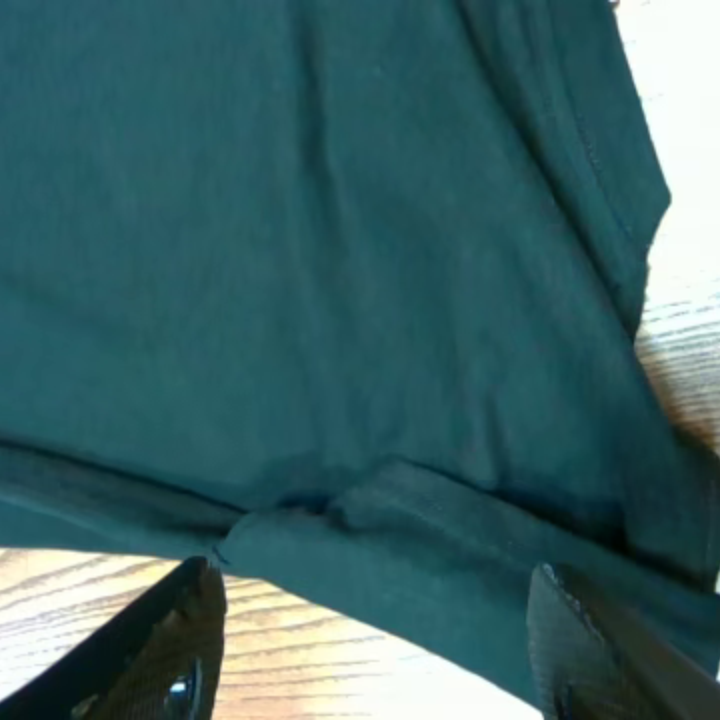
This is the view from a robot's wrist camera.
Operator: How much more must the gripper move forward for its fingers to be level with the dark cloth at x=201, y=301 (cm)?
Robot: 20.3 cm
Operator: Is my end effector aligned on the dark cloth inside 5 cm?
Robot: no
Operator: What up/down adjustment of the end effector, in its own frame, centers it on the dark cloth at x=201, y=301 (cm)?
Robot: 2.7 cm down
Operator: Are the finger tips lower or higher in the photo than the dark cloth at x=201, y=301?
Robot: lower
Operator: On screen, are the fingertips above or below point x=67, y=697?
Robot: above
